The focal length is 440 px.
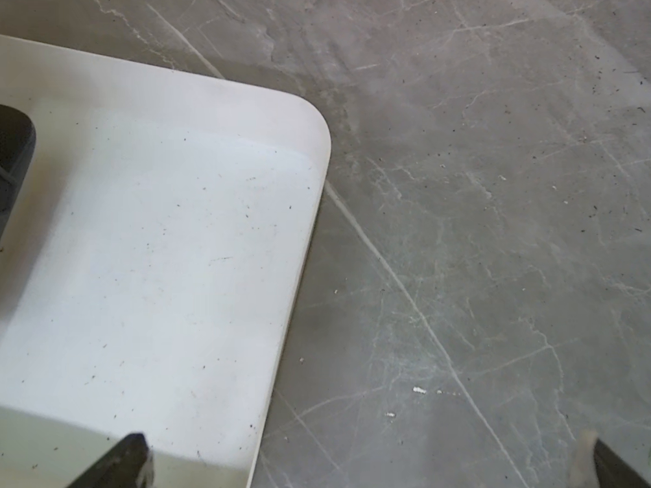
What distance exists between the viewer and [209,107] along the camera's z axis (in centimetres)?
24.0

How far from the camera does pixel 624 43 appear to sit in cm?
25.8

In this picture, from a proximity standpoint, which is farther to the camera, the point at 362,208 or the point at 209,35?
the point at 209,35

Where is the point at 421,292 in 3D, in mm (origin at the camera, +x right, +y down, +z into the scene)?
(50, 23, 225)

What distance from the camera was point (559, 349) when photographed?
21.7 centimetres

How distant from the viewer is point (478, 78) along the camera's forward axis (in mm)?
255

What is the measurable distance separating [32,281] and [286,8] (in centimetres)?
20.5

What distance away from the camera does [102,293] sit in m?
0.229

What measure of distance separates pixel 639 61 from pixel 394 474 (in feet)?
0.867

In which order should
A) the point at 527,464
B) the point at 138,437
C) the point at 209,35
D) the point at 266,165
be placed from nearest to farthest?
the point at 138,437 → the point at 527,464 → the point at 266,165 → the point at 209,35

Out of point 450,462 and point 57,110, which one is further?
point 57,110

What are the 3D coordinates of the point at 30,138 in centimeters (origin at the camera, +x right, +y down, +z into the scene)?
(-15.1, -5.1, 22.8)

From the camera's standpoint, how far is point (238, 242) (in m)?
0.234

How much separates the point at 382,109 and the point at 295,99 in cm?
6.3

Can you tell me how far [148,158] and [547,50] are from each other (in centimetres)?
24.7

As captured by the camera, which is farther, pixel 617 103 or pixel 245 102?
pixel 617 103

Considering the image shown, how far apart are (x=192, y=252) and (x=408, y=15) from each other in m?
0.189

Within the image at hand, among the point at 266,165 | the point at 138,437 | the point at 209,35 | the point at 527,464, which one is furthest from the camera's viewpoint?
the point at 209,35

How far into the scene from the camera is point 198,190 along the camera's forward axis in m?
0.241

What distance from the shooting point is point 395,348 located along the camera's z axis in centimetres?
21.9

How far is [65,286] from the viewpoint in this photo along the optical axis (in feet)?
0.756

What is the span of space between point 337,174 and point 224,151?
6.5 centimetres

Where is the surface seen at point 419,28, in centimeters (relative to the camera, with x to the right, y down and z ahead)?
(6.0, -12.8, 26.5)
